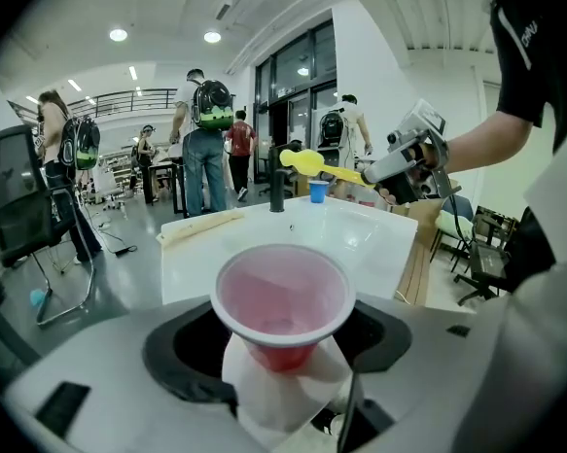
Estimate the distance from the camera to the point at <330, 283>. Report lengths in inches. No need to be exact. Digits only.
3
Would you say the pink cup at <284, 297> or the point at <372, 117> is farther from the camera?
point at <372, 117>
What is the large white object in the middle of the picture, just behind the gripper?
A white sink
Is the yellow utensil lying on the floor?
No, it is being held up above the sink.
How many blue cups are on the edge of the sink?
There is one blue cup.
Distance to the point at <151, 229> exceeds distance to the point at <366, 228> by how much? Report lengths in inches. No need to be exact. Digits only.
39
